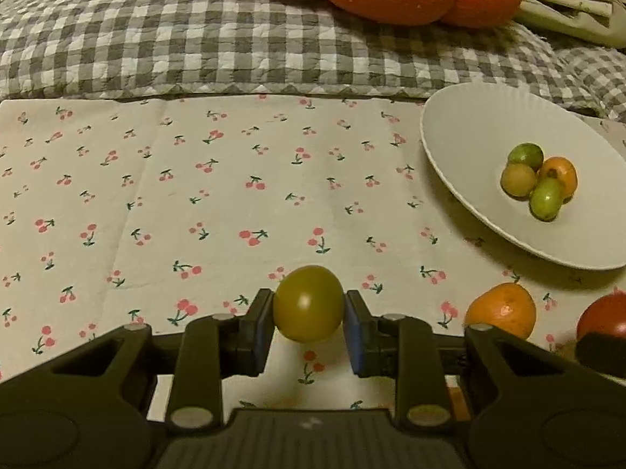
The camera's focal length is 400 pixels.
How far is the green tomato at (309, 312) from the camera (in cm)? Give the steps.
Real size ≈ 2.9 cm
Opposite edges: (309, 265), (309, 344)
Size in the image = 344 - 265 = 79 px
Depth = focal length * real size / size in the image = 400 * 2.9 / 79 = 14.7 cm
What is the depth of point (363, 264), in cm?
23.5
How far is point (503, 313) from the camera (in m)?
0.185
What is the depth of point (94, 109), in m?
0.322
